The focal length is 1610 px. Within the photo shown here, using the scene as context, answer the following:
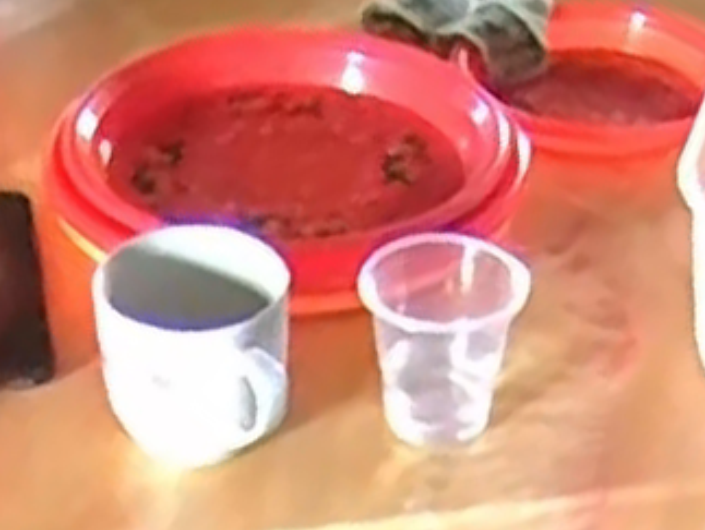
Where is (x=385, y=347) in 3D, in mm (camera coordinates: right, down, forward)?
(14, 35, 685)

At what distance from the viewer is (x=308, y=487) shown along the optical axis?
0.685 meters

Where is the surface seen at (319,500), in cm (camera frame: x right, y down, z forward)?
(-1.4, 10.0, 67.9)

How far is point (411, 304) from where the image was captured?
0.712 metres

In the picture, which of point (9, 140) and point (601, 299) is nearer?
point (601, 299)

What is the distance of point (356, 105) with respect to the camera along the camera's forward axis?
907mm

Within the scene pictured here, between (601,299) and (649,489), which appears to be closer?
(649,489)

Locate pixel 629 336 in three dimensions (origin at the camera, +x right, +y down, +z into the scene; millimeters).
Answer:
(129, 34, 758)

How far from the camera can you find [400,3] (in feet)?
3.427

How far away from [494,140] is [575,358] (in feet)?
0.457

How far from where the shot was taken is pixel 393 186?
832 millimetres

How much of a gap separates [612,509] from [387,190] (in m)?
0.235

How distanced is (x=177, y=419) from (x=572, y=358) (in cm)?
20.0

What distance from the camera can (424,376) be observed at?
682 millimetres

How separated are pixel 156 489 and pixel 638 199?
0.330 m

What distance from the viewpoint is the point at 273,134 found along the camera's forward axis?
87.9 cm

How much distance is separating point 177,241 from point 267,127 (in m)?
0.222

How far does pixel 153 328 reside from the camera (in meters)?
0.636

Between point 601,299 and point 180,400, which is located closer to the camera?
point 180,400

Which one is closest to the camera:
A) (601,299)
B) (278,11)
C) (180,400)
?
(180,400)

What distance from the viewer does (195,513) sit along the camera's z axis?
26.55 inches

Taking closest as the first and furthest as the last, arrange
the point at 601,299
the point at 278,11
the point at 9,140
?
1. the point at 601,299
2. the point at 9,140
3. the point at 278,11

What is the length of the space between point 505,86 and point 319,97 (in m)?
0.127
